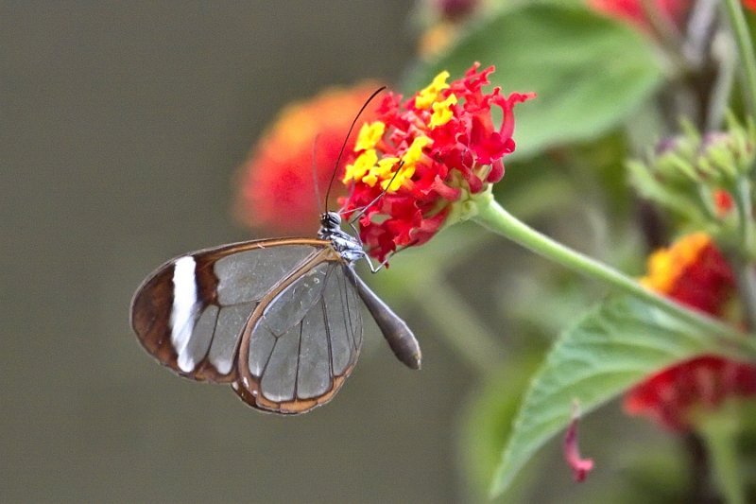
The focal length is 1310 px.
How far is it from the lantana flower near column 427, row 160 over to the green plant stem near column 598, row 269 (inches)?
1.1
If I'm looking through this camera, how far away is the glasswing butterfly near column 267, row 315 (inches)?
8.2
What depth would a depth sensor at the camera report for the green leaf near column 599, row 371 (inches)?
7.5
